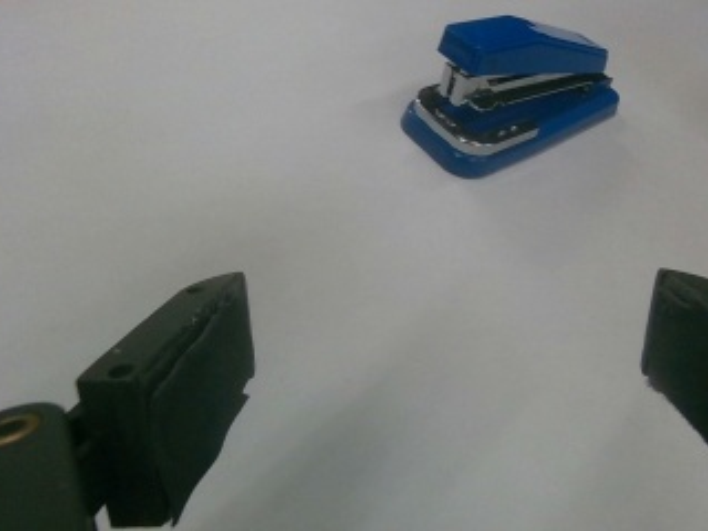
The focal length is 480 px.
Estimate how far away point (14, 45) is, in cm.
24.5
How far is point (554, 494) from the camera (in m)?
0.144
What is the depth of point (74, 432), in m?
0.063
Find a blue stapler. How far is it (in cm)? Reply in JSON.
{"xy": [523, 94], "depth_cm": 24.0}
